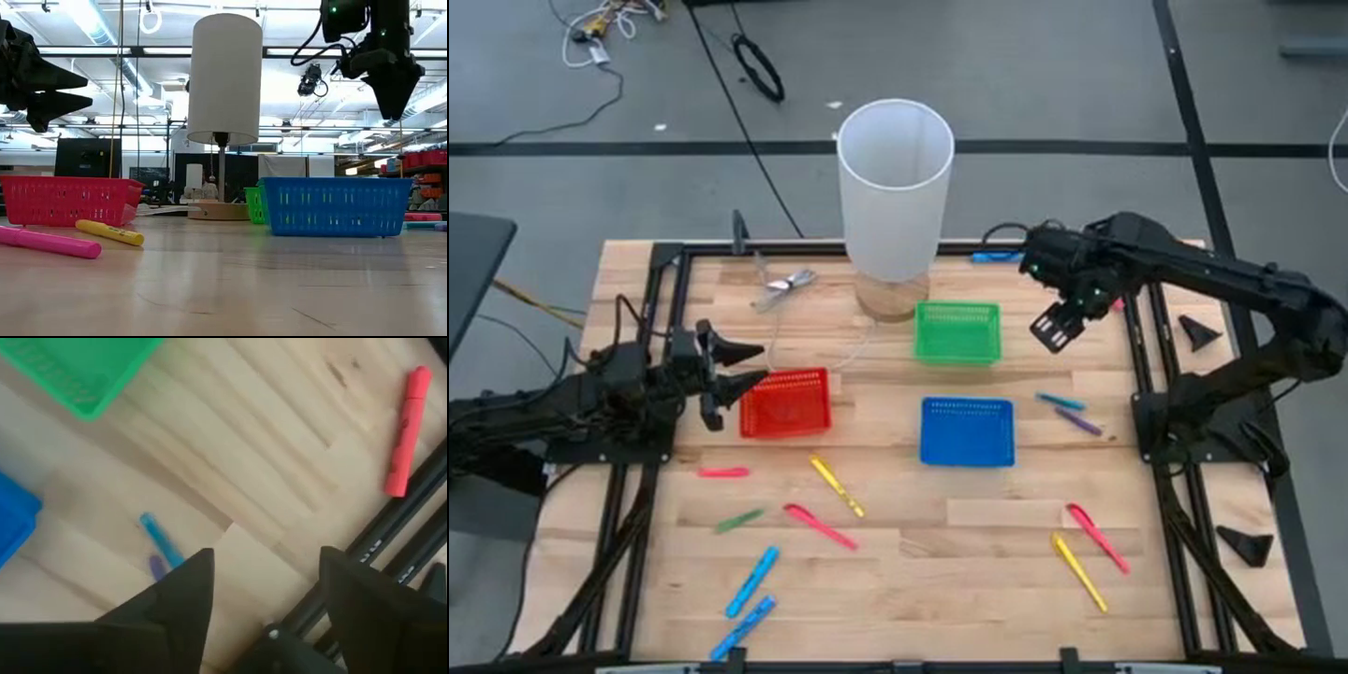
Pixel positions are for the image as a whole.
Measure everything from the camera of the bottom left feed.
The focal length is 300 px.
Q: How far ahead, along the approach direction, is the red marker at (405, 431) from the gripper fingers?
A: ~20.4cm
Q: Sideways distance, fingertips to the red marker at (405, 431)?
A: 15.0cm to the right
